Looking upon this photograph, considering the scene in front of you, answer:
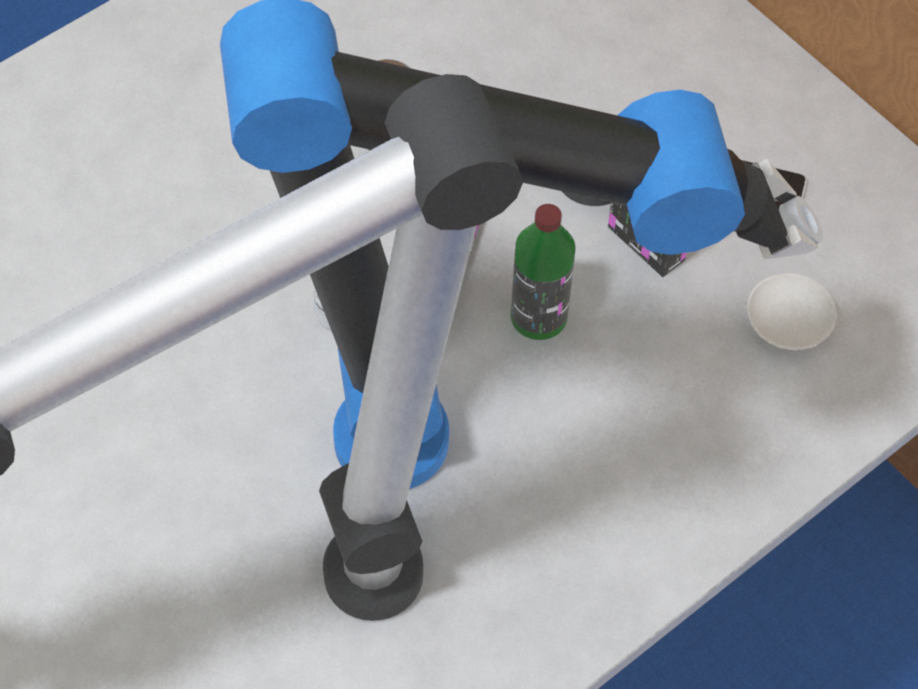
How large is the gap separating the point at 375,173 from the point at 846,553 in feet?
5.246

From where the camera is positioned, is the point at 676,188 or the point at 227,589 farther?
the point at 227,589

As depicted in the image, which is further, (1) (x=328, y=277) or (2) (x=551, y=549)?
(2) (x=551, y=549)

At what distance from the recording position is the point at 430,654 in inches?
82.26

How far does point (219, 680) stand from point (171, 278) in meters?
0.690

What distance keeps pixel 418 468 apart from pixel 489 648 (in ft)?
0.718

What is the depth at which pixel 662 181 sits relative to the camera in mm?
1682

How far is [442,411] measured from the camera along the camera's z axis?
2.208 m

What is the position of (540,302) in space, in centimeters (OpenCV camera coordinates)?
(9.4, -4.9, 223.0)

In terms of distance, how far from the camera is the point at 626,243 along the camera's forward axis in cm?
237.2

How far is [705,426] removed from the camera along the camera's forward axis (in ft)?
7.360

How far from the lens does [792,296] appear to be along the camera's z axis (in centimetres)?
233.2

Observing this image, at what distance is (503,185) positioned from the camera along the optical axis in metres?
1.505

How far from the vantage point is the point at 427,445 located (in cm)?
218.4

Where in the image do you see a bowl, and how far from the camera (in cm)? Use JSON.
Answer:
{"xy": [792, 311], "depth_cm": 232.3}

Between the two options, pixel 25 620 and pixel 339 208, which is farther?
pixel 25 620

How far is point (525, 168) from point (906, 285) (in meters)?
0.833

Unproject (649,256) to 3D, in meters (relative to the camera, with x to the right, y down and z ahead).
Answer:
(0.233, -0.108, 2.344)
